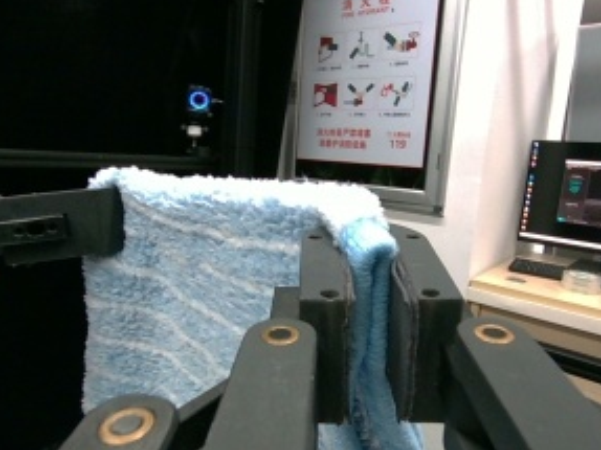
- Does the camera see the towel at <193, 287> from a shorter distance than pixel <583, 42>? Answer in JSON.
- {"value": true}
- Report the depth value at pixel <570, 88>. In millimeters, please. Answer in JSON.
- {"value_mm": 1641}
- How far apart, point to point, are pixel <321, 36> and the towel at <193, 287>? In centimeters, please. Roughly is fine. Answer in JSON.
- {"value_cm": 153}
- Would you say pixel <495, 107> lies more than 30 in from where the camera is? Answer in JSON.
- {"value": true}
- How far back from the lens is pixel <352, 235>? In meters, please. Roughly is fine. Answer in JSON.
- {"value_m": 0.10}
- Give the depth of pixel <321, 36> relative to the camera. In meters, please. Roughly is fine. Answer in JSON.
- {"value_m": 1.54}
